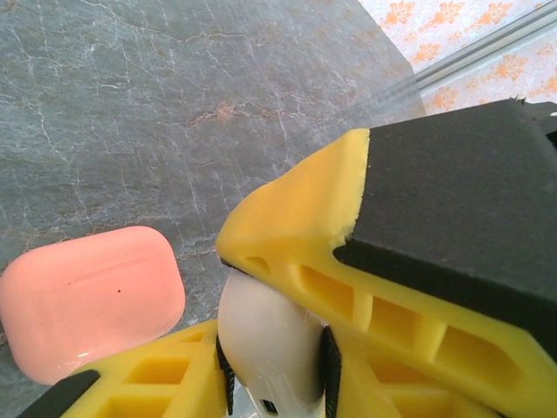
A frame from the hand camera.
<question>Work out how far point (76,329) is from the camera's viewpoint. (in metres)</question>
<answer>0.106 m</answer>
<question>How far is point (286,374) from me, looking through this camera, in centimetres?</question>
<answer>6.8 cm</answer>
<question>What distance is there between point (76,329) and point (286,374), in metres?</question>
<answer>0.075 m</answer>
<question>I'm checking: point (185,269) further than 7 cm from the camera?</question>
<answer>yes</answer>
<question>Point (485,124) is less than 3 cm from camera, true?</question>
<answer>no</answer>
